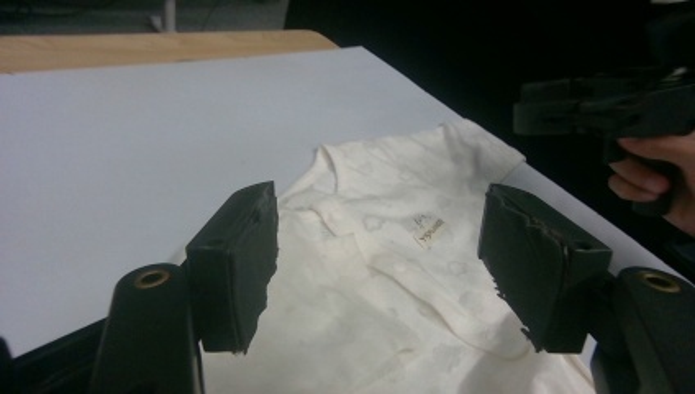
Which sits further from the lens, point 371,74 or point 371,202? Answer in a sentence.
Point 371,74, it's more distant.
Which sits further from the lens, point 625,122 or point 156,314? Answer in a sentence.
Point 625,122, it's more distant.
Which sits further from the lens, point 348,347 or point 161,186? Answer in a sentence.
Point 161,186, it's more distant.
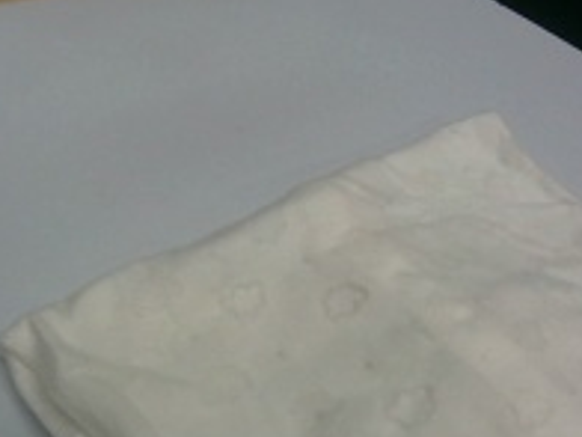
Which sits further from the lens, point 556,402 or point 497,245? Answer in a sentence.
Point 497,245, it's more distant.
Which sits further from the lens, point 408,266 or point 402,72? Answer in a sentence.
Point 402,72, it's more distant.
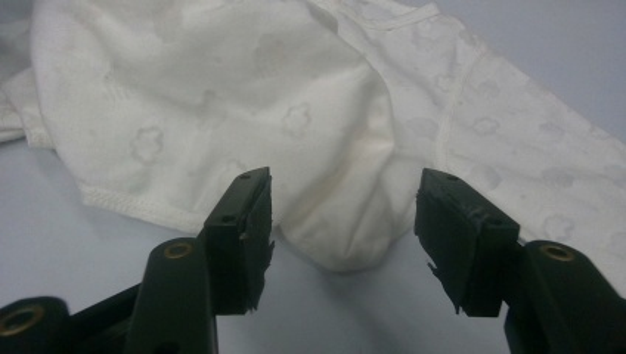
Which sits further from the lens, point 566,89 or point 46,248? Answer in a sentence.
Point 566,89, it's more distant.
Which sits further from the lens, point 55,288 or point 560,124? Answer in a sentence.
Point 560,124, it's more distant.
